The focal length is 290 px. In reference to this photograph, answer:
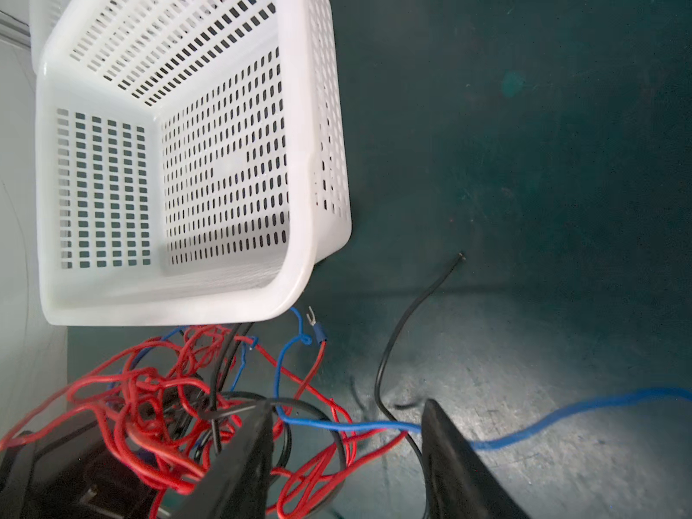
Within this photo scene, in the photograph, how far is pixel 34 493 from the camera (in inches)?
5.62

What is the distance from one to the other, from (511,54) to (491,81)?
1.7cm

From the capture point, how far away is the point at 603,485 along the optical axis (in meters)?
0.152

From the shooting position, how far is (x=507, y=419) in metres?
0.175

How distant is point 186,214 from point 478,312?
322 millimetres

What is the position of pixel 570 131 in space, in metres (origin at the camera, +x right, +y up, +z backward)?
(0.124, 0.067, -0.159)

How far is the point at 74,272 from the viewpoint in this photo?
297 millimetres

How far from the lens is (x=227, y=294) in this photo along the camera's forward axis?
0.491 feet

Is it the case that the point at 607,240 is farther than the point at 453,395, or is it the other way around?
the point at 453,395

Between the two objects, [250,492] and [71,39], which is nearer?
[250,492]

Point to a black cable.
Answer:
(411, 310)

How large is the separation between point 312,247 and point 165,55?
29.5 centimetres

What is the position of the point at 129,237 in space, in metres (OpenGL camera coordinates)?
(-0.252, 0.024, -0.338)

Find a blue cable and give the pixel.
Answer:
(347, 426)

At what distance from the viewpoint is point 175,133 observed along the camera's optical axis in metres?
0.353

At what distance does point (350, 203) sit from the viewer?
232mm

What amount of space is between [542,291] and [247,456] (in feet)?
0.547

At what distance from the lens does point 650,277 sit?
0.467 ft

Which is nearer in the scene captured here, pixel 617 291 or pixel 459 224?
pixel 617 291
